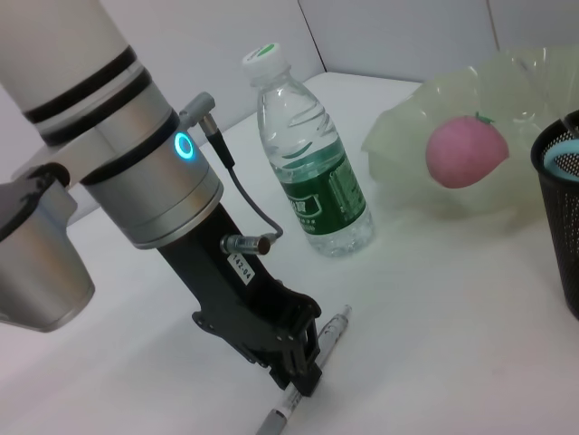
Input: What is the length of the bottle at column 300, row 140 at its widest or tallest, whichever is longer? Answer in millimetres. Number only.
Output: 182
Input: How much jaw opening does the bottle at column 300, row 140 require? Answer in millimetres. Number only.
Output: 59
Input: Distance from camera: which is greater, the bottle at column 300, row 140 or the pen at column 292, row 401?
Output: bottle
